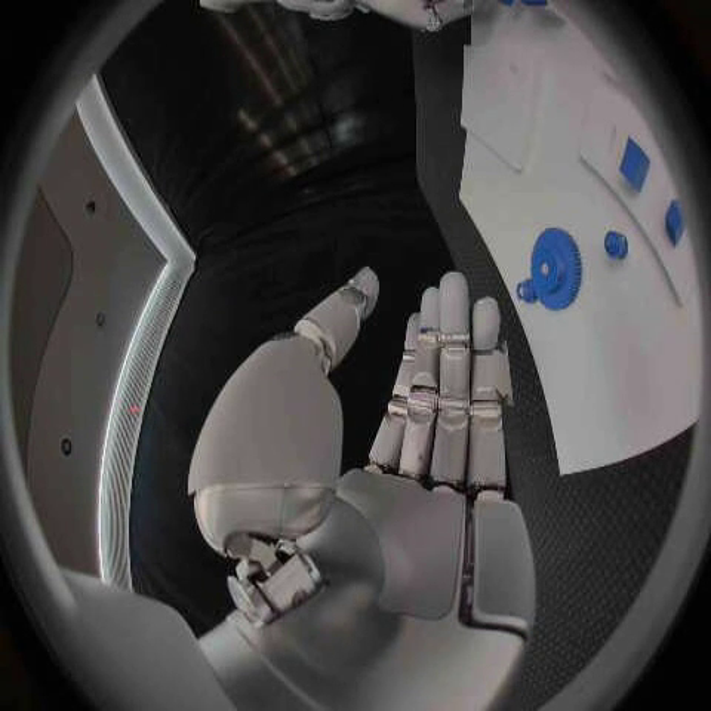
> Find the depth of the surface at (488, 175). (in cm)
21.7 cm
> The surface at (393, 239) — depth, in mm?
959 mm
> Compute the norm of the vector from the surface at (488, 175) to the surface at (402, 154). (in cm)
108.0 cm
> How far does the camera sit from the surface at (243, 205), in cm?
113.4 cm
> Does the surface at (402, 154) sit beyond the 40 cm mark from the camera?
yes
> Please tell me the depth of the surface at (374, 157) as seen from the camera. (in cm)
99.7 cm
